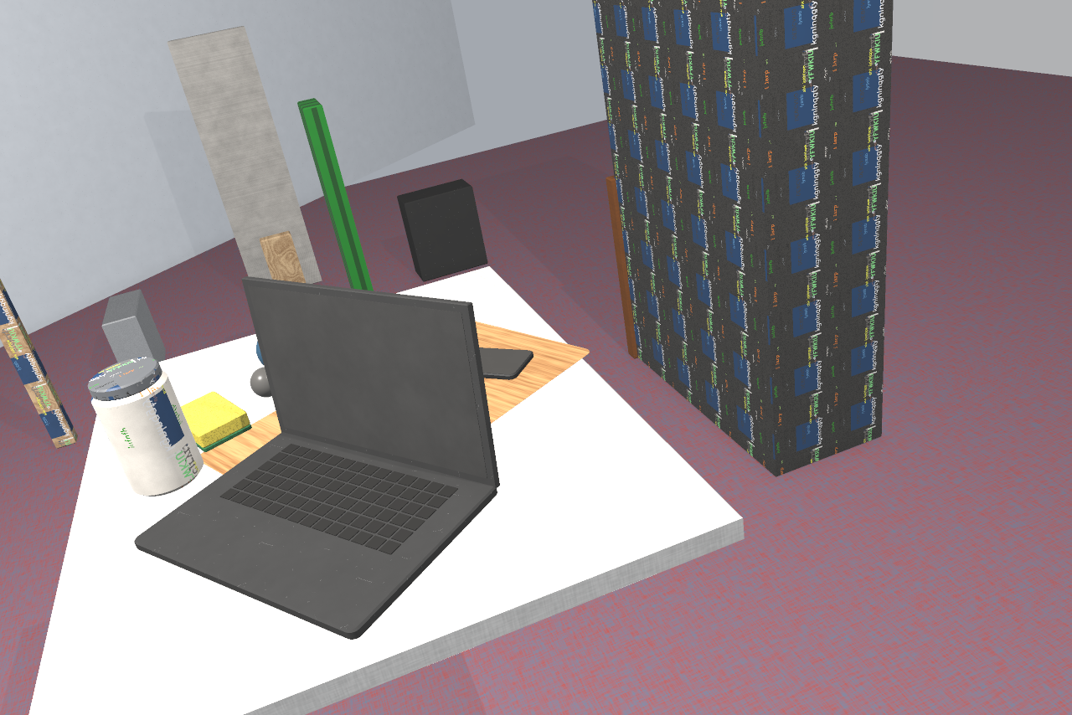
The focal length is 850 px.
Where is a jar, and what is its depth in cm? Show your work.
Location: (146, 426)
Opposite edges: (118, 362), (173, 491)
Span in pixels = √((173 - 118)² + (491 - 362)²) = 140 px
True span ≈ 16.4 cm
Depth = focal length × true span / span in pixels = 850 × 16.4 / 140 = 99.6 cm
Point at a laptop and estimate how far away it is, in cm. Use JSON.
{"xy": [346, 456], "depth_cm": 100.4}
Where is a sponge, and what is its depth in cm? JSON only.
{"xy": [214, 420], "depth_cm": 110.7}
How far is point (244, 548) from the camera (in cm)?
87.8
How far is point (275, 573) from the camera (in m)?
0.835
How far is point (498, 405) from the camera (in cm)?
107.4
